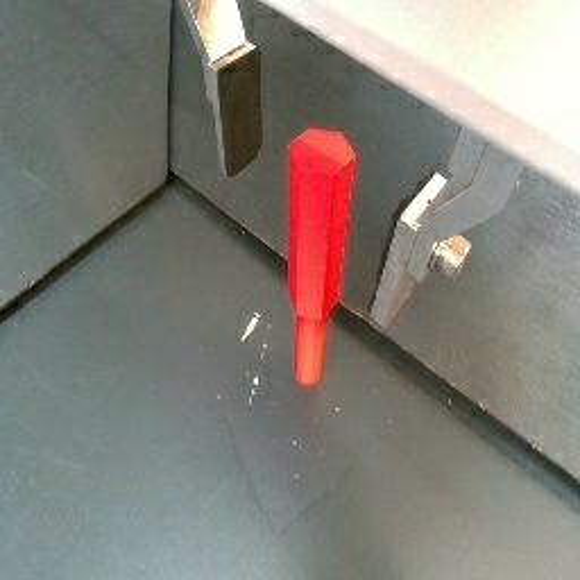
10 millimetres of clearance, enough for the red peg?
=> No.
